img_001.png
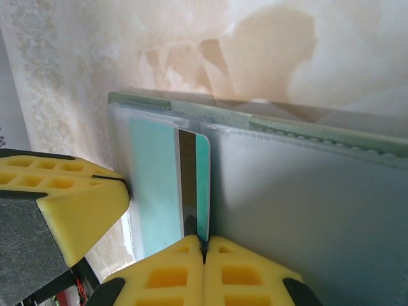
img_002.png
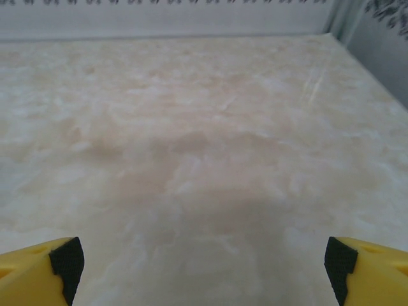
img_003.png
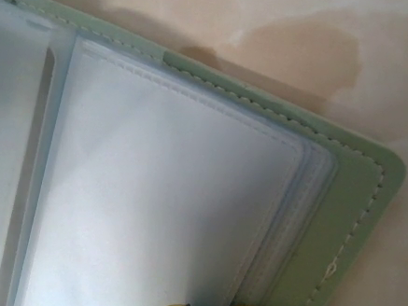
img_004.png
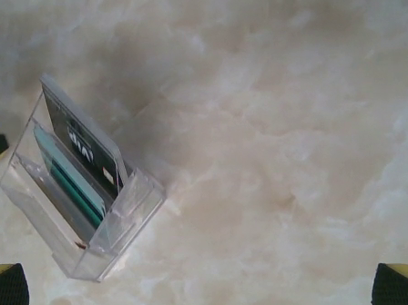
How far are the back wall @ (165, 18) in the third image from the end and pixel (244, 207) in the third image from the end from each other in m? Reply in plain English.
The back wall @ (165, 18) in the third image from the end and pixel (244, 207) in the third image from the end are 0.334 m apart.

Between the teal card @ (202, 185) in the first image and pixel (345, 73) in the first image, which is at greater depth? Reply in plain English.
Between the teal card @ (202, 185) in the first image and pixel (345, 73) in the first image, the greater distance from the camera belongs to the teal card @ (202, 185) in the first image.

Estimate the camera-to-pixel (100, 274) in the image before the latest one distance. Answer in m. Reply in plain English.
Pixel (100, 274) in the image before the latest one appears at a camera distance of 0.099 m.

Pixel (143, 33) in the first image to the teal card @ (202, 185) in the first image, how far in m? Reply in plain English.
Pixel (143, 33) in the first image and the teal card @ (202, 185) in the first image sit about 0.071 m from each other.

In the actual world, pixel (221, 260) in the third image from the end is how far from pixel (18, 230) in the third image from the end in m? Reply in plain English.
The distance separating pixel (221, 260) in the third image from the end and pixel (18, 230) in the third image from the end is roughly 0.147 m.

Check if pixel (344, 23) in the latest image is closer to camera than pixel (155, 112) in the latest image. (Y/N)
Y.

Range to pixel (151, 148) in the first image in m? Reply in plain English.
Pixel (151, 148) in the first image appears at a camera distance of 0.112 m.

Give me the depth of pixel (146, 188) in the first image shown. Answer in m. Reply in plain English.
In camera coordinates, pixel (146, 188) in the first image shown has a depth of 0.124 m.

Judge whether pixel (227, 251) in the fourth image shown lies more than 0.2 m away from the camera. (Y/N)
Y.

